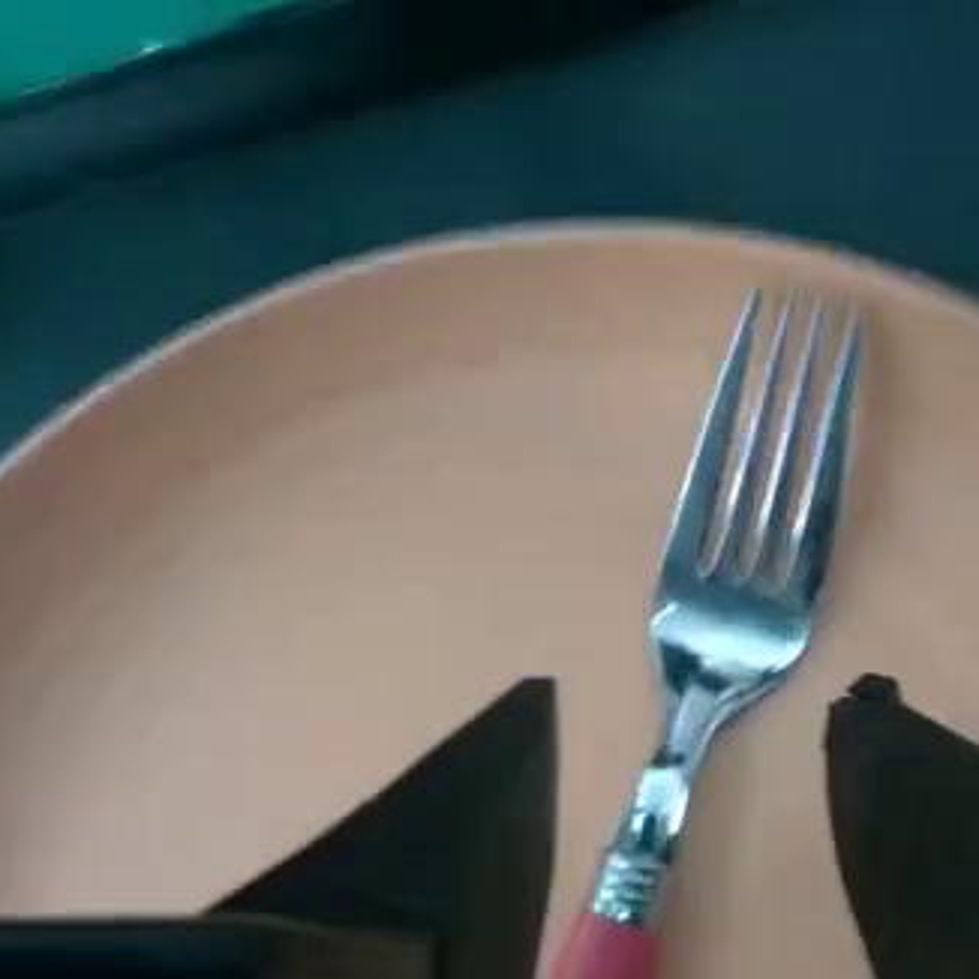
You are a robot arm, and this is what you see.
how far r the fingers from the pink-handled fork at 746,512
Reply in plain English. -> 71 mm in a straight line.
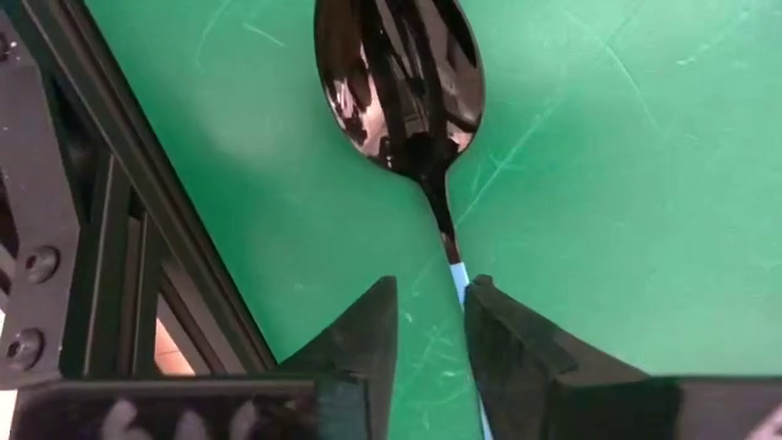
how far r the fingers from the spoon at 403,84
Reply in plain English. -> 72 mm in a straight line.
